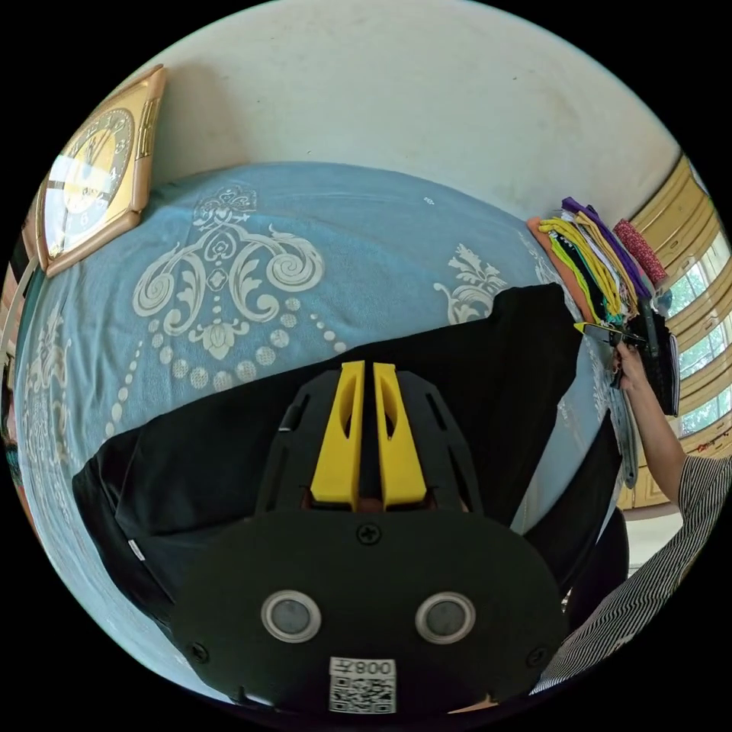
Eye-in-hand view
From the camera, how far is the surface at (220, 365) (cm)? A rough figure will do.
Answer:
16
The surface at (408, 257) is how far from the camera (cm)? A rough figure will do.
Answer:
26
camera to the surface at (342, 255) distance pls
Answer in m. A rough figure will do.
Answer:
0.23
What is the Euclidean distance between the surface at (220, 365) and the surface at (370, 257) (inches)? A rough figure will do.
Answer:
8
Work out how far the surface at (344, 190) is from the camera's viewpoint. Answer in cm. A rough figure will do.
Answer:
28
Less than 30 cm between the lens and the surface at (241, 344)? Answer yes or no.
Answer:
Yes
